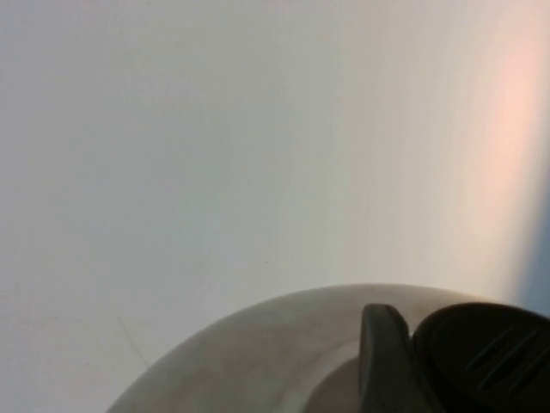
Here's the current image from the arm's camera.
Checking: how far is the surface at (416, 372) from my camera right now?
83 mm.
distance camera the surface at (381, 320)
102 mm.
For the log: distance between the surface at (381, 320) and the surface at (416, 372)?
19 mm.
